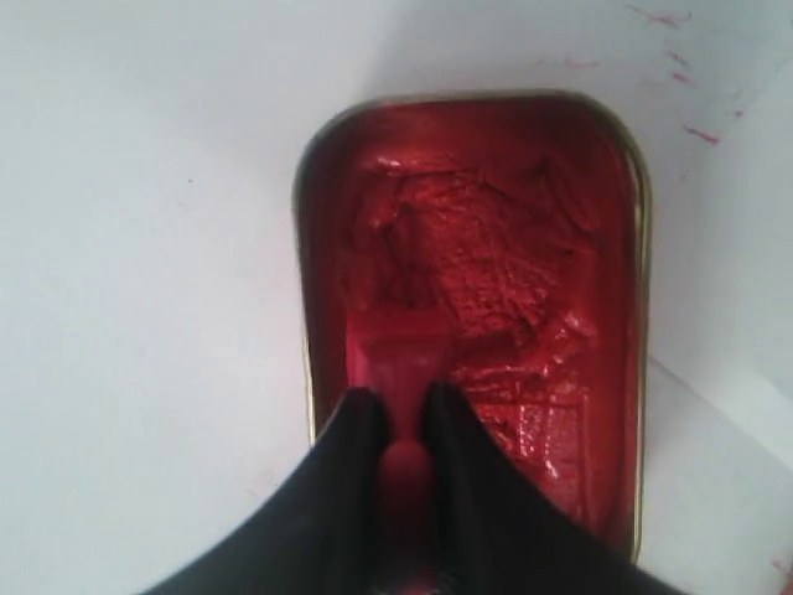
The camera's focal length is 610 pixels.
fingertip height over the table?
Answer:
The drop is 5.7 centimetres.
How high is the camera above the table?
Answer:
It's 16.8 centimetres up.
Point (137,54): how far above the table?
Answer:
Its height is 0.0 centimetres.
